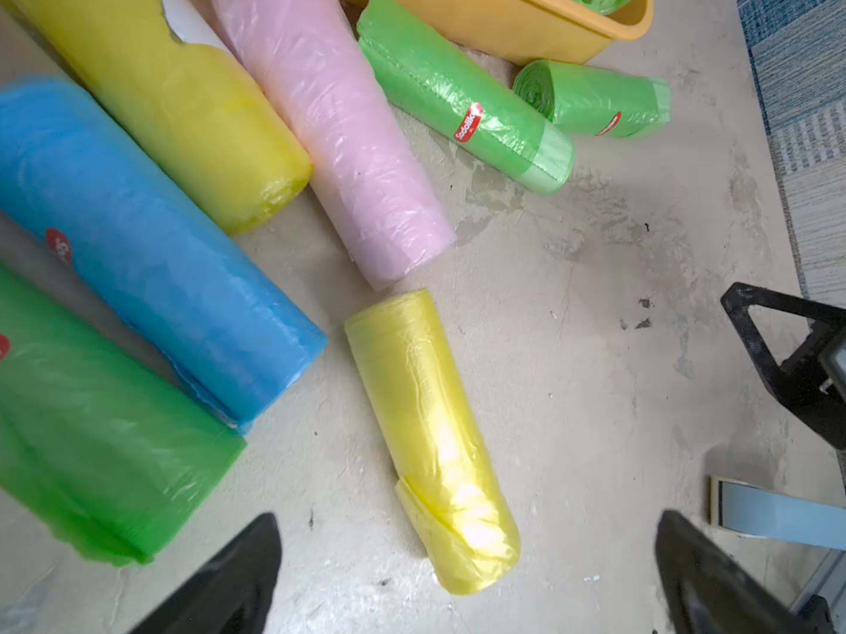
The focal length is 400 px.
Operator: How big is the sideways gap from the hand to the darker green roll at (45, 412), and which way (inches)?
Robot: Looks like 4.7in left.
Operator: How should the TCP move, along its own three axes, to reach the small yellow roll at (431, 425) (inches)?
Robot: It's 0.7in left, 1.4in down and 2.8in forward.
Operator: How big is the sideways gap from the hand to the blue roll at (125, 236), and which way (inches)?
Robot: Looks like 4.4in left.
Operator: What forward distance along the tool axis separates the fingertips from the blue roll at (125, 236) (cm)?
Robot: 6.0cm or so.
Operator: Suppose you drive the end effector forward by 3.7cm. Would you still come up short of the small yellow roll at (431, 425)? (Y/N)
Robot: Y
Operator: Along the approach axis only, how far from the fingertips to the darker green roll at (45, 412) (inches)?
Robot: Around 0.9in to go.
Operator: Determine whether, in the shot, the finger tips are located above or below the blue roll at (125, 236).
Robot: The finger tips appear below the blue roll at (125, 236) in the shot.
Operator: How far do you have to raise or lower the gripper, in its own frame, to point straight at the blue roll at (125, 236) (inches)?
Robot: Go 1.9in up.
